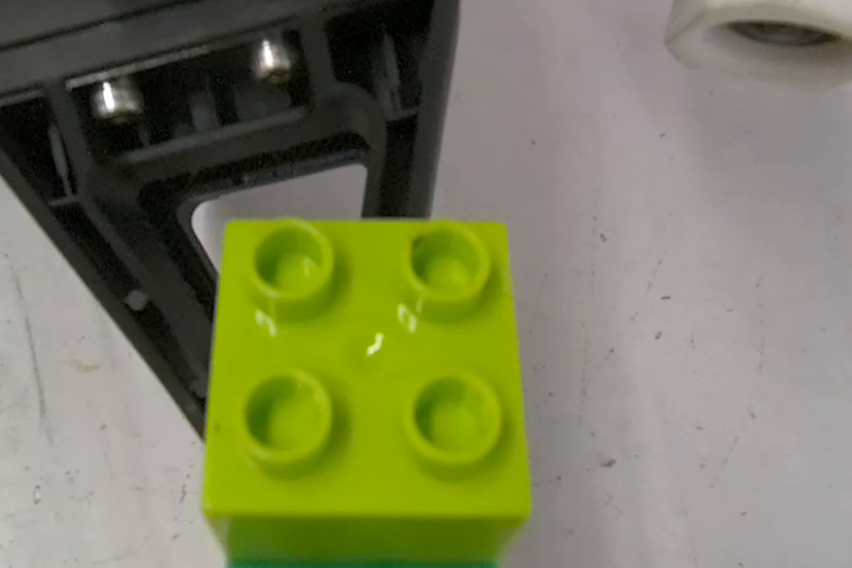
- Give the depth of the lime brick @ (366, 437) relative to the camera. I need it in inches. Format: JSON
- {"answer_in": 3.1}
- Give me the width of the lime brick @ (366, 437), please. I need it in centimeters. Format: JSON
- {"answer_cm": 3.2}
